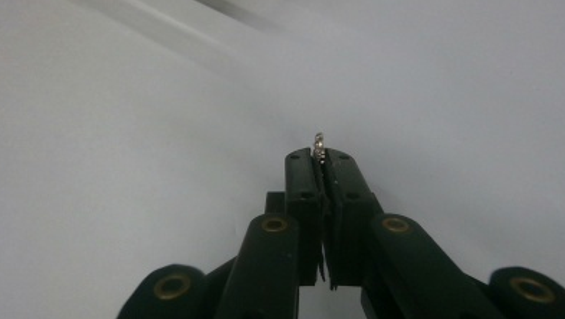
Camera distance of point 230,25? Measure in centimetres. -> I'd estimate 18.2 cm.
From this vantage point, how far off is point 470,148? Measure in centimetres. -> Looks like 15.1 cm.
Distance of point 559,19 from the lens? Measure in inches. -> The depth is 7.2 in.
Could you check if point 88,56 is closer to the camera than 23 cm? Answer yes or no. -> yes
